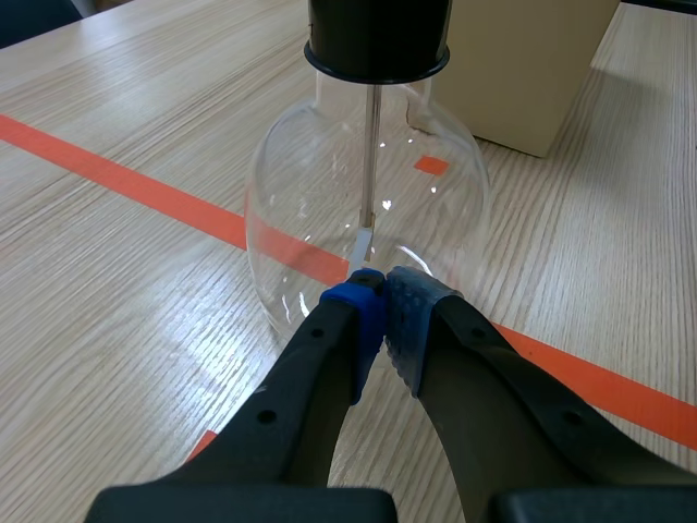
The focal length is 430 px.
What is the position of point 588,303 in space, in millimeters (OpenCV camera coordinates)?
(116, 16, 208)

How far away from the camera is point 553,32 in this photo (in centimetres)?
23.5

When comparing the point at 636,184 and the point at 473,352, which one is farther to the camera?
the point at 636,184

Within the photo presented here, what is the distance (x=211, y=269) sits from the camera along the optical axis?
214mm

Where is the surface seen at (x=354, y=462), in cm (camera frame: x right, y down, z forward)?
(0.1, 7.1, 15.7)

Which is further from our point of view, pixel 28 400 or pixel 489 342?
pixel 28 400

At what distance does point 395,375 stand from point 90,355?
130 mm

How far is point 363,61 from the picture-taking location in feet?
0.345

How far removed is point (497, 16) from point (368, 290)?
216mm

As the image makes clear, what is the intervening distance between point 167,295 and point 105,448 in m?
0.071

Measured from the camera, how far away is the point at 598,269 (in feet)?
0.733

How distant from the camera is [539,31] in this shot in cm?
23.8

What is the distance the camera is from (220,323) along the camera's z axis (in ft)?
0.637

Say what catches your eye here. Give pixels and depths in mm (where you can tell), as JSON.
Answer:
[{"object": "round glass bottle", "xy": [365, 208]}, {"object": "thin rod", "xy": [373, 153]}, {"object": "black plug", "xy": [378, 33], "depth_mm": 101}]

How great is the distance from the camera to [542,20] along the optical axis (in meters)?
0.233

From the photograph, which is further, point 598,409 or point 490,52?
point 490,52

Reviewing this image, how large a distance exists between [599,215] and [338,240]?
15.8 centimetres

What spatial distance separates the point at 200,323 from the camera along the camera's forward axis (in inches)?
7.63
